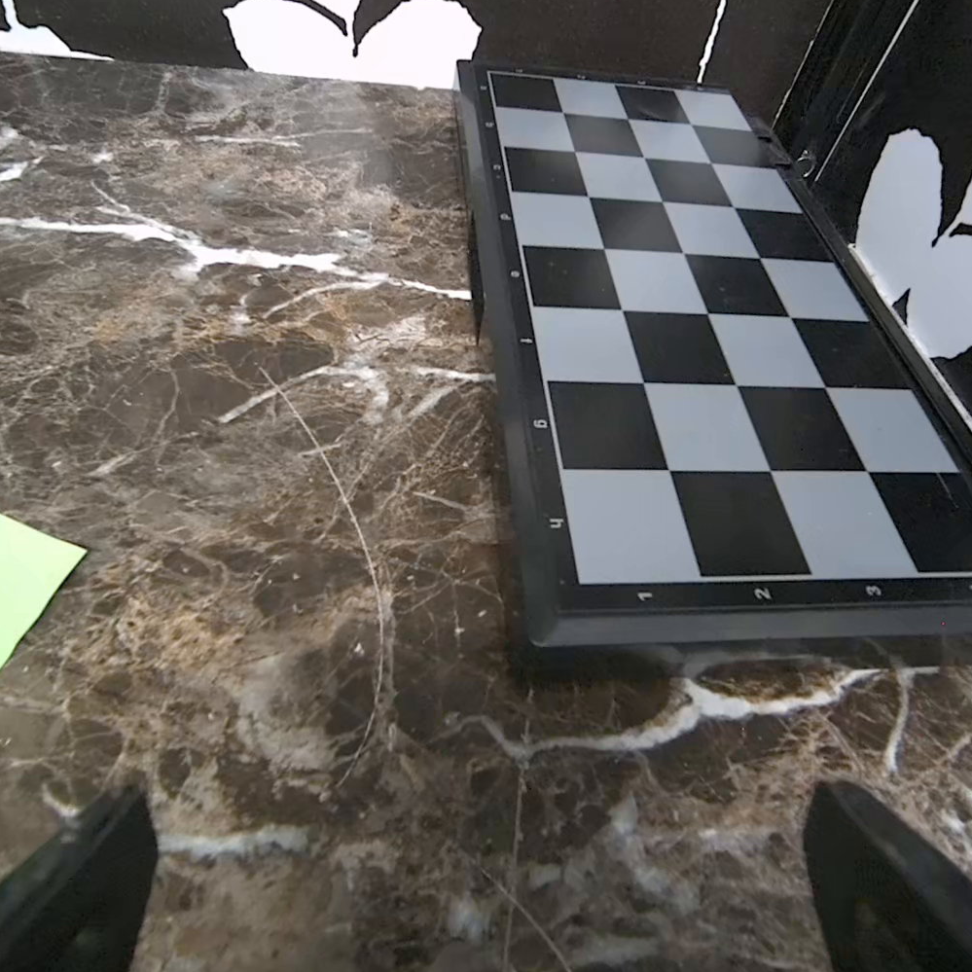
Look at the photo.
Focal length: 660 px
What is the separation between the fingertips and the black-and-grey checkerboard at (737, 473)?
5.3 in.

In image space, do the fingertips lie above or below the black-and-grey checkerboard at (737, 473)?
Below.

